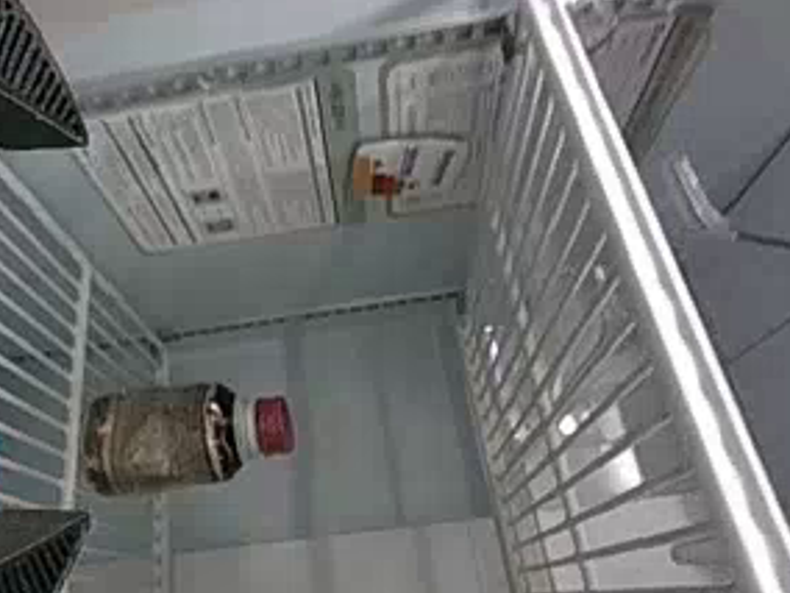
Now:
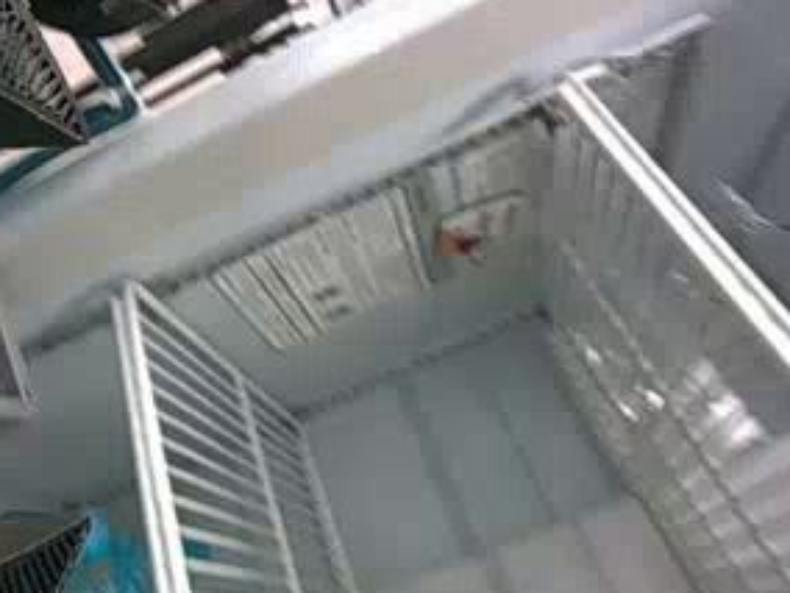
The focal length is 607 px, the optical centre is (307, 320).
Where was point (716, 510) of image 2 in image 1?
[565, 562]
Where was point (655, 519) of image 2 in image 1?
[504, 547]
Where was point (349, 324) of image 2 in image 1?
[232, 244]
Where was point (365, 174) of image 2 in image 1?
[270, 40]
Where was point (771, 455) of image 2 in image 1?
[641, 517]
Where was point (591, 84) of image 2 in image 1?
[573, 15]
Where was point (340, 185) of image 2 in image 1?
[235, 45]
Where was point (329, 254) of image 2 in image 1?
[213, 144]
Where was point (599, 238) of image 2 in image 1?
[528, 210]
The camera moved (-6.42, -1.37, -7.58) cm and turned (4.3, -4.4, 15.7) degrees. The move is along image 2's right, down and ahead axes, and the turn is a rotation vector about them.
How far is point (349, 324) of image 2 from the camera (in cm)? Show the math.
Match in image 1: (232, 244)
Lens distortion: small
With the camera's turn undone = (232, 244) rotated by (-4.3, 4.4, -15.7) degrees = (267, 306)
Parallax in x = 267 − 349 = -82 px
Pixels from centre = 267 − 307 = -40 px
Depth = (focal length × move right − pixels from centre × move ahead) ÷ parallax = (607 × (-6.42) − (-40) × (-7.58)) ÷ (-82) = (-3896.94 − 303.2) ÷ (-82) = -4200.14 ÷ (-82) = 51.2 cm
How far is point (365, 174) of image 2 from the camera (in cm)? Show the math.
Match in image 1: (270, 40)
Lens distortion: small
With the camera's turn undone = (270, 40) rotated by (-4.3, 4.4, -15.7) degrees = (251, 108)
Parallax in x = 251 − 365 = -114 px
Pixels from centre = 251 − 307 = -56 px
Depth = (focal length × move right − pixels from centre × move ahead) ÷ parallax = (607 × (-6.42) − (-56) × (-7.58)) ÷ (-114) = (-3896.94 − 424.48) ÷ (-114) = -4321.42 ÷ (-114) = 37.9 cm
